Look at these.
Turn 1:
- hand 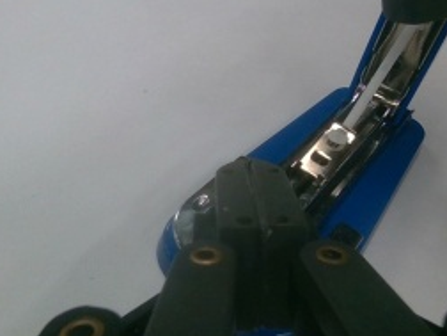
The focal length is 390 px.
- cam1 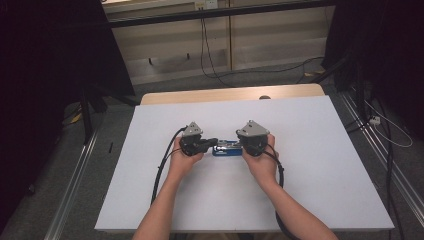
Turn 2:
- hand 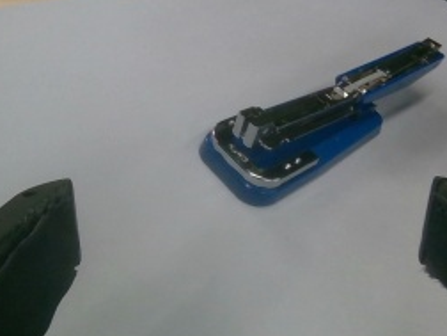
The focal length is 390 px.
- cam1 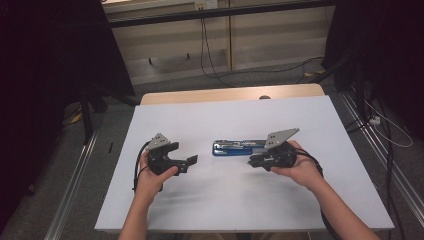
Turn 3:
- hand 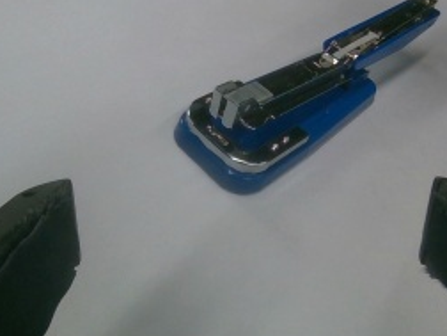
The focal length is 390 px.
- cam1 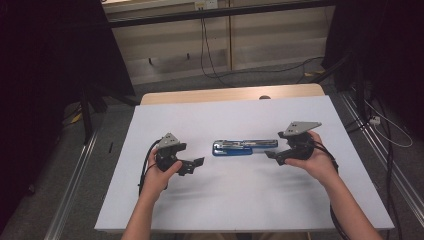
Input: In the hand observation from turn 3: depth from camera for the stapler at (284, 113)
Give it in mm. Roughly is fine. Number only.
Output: 197
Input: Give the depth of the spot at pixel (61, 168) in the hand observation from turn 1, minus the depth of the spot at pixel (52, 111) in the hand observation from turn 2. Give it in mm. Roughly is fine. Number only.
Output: -78
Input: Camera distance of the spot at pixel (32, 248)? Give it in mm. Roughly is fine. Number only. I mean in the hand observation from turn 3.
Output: 71
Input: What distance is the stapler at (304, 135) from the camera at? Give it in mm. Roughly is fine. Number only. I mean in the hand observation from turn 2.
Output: 227
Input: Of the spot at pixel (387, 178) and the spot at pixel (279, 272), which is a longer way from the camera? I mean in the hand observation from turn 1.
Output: spot at pixel (387, 178)
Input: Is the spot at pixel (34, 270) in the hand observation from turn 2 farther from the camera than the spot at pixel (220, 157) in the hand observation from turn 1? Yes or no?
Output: No.
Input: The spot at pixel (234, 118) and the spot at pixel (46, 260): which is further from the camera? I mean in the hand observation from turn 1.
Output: spot at pixel (234, 118)
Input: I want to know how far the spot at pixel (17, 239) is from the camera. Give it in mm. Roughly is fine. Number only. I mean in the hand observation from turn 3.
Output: 68
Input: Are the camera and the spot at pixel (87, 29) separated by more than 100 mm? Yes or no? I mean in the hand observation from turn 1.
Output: Yes.
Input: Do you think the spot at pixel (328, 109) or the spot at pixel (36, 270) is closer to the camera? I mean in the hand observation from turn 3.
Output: spot at pixel (36, 270)
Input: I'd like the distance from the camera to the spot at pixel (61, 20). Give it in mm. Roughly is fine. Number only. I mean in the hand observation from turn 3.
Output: 255
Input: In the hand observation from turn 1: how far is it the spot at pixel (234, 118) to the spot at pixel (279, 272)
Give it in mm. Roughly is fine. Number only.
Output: 123
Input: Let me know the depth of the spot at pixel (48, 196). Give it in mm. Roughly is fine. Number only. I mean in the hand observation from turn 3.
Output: 81
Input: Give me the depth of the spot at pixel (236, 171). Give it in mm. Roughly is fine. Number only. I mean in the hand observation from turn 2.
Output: 212
